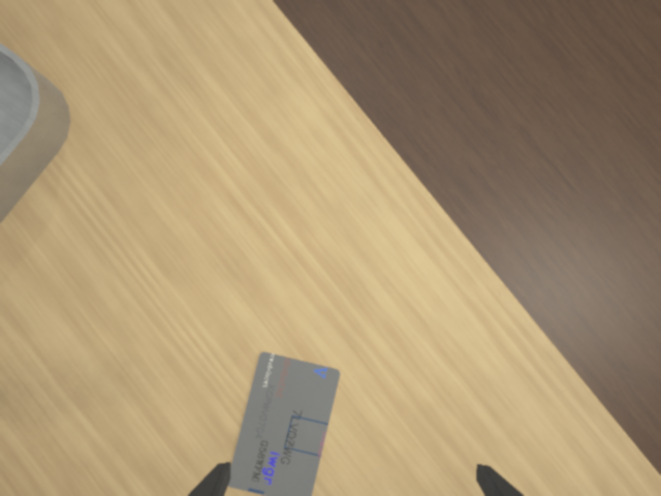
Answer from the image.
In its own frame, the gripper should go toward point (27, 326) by 20 cm to the left and 2 cm up.
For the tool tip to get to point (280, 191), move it 4 cm to the left, 10 cm up and 15 cm forward.
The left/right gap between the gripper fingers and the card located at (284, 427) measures 4 cm to the left.
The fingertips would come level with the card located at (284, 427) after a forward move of 12 cm.
